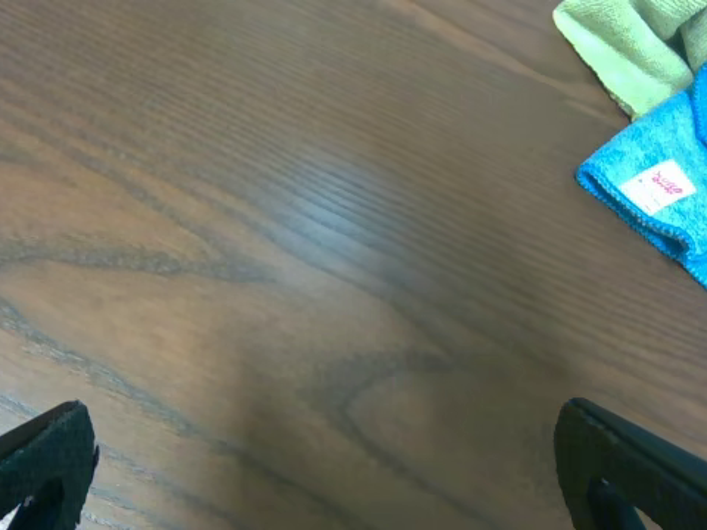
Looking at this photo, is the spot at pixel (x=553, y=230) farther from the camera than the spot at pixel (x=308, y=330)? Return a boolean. true
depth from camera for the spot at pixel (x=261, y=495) 0.159 m
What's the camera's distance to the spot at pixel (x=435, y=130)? 0.247 m
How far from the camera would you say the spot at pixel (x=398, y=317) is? 0.200 m
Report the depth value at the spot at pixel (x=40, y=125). 0.187 m
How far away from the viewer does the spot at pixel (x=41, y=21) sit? 0.206 m
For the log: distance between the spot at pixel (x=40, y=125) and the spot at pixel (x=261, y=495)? 0.170 m
